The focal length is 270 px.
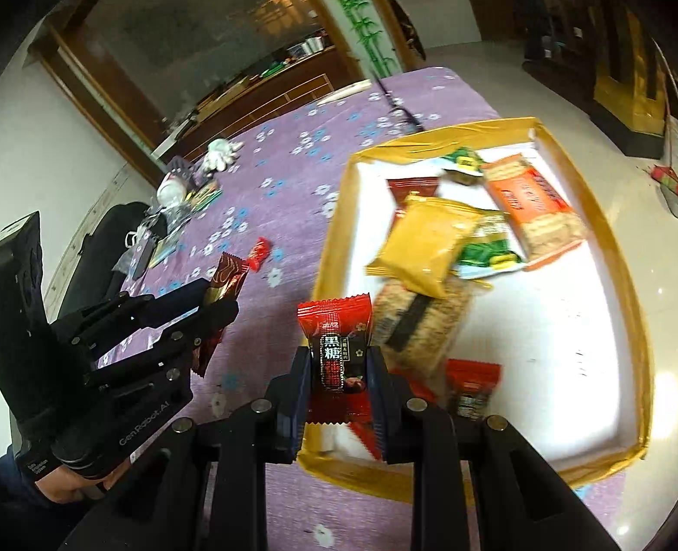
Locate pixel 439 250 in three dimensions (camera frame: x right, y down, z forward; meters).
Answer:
(0.065, -0.017, 0.164)

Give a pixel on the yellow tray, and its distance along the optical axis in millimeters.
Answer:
[335,235], 242 millimeters

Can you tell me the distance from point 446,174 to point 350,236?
0.128 m

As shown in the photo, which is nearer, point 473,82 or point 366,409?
point 366,409

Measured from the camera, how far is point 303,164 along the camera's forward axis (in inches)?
16.67

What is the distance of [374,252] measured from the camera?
0.828 ft

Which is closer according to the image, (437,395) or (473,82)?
(437,395)

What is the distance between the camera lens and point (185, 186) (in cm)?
61.1

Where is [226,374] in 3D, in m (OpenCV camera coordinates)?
(-0.121, 0.105, 0.253)

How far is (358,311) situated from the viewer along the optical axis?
127 millimetres

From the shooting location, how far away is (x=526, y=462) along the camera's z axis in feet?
0.148

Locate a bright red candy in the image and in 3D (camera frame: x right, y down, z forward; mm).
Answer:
(335,352), at (-1, 35, 117)

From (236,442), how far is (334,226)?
0.678ft

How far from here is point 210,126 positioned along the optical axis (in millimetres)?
1101

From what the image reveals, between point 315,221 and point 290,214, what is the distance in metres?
0.051

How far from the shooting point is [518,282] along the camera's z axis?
16.7 cm

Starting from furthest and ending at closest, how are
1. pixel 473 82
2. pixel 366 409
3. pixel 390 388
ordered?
pixel 473 82
pixel 366 409
pixel 390 388

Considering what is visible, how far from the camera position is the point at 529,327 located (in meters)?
0.148

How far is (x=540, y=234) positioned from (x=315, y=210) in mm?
260
